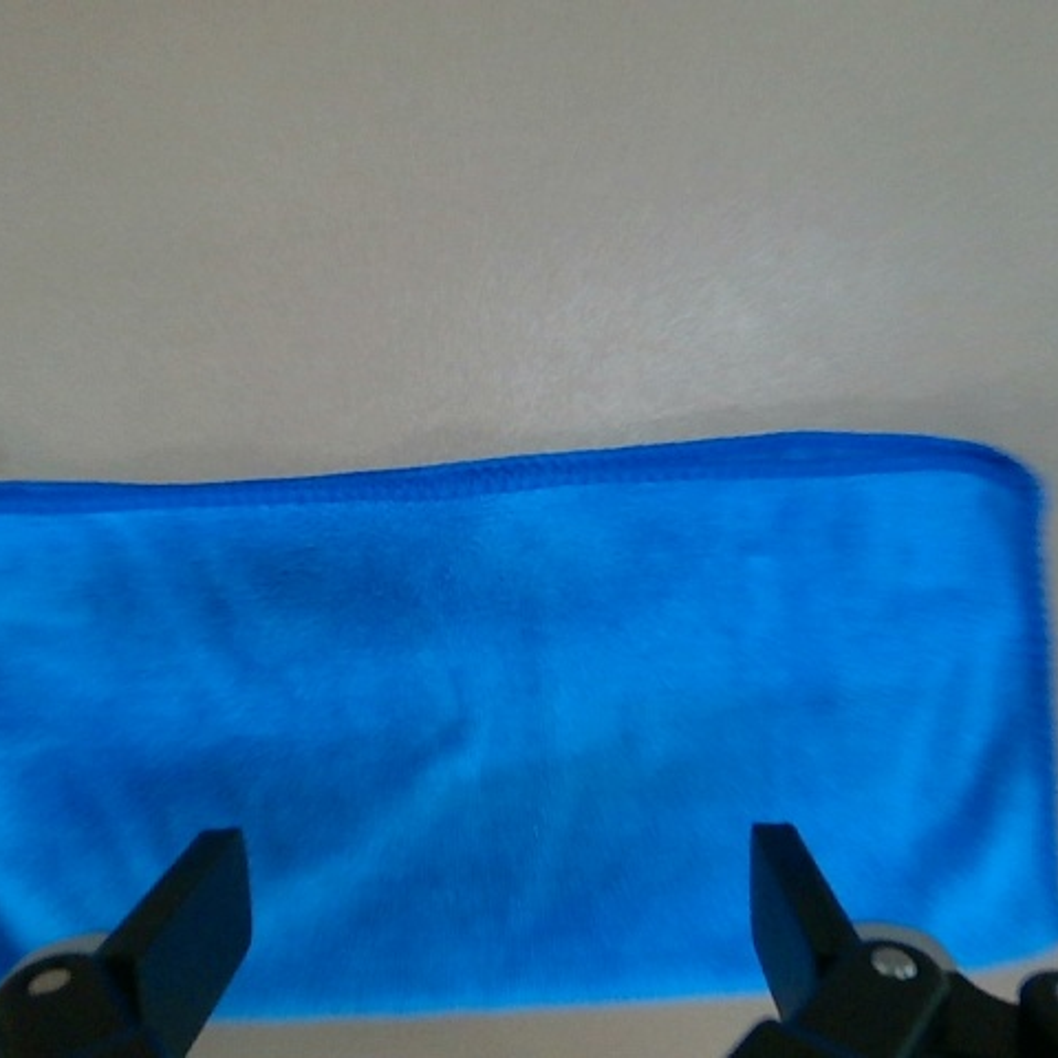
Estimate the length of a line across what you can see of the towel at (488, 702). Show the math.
Actual size ~ 14.7 cm
Opposite edges: (474, 464), (506, 1007)
Size in pixels = sqrt((506 - 474)**2 + (1007 - 464)**2) = 544 px
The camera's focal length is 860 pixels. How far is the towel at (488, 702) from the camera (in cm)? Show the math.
Depth = focal length * actual size / size in pixels = 860 * 14.7 / 544 = 23.2 cm
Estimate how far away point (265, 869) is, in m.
0.228
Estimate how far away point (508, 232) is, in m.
0.222
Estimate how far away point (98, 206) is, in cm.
21.8
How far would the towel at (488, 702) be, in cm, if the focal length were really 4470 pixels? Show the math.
Depth = focal length * actual size / size in pixels = 4470 * 14.7 / 544 = 120.8 cm
